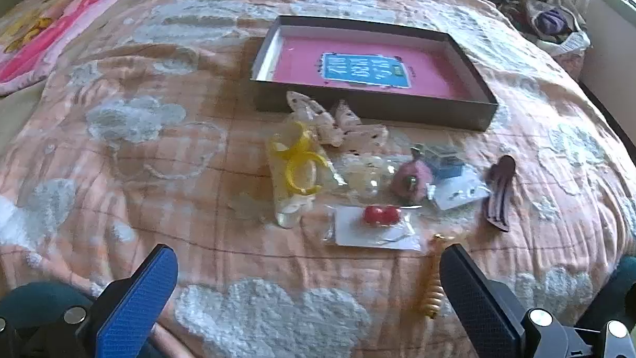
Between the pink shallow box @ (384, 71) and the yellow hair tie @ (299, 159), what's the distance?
Approximately 0.243 m.

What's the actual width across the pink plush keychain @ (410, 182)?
Approximately 0.031 m.

